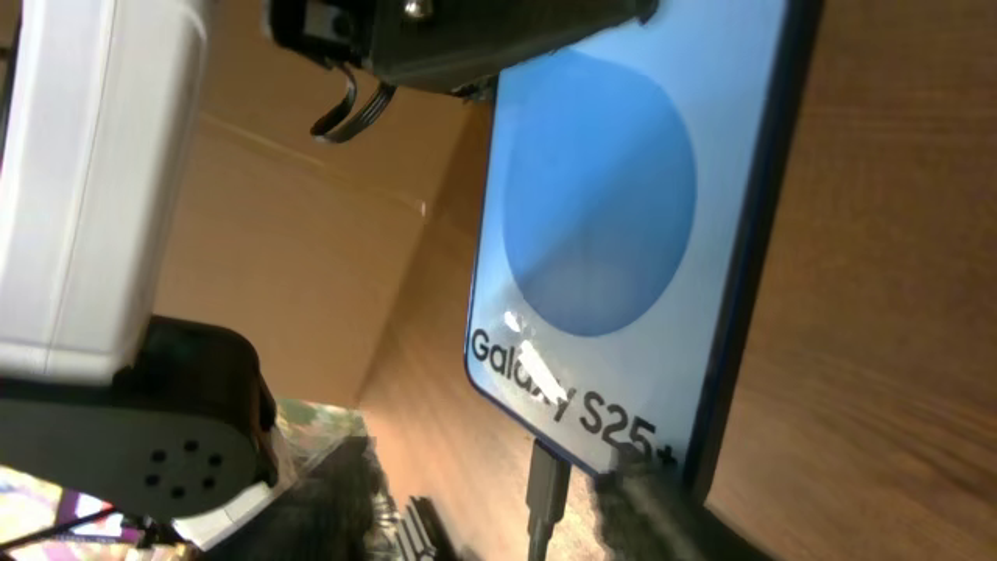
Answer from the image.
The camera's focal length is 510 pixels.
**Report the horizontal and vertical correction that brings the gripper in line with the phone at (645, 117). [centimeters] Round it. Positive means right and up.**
(3, 6)

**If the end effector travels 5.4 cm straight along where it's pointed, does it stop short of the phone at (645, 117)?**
no

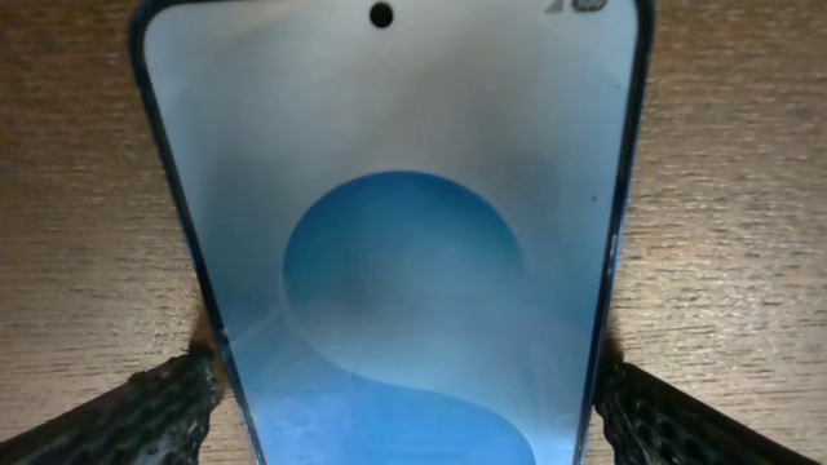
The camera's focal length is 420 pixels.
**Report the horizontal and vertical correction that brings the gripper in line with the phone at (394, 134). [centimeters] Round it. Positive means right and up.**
(0, 6)

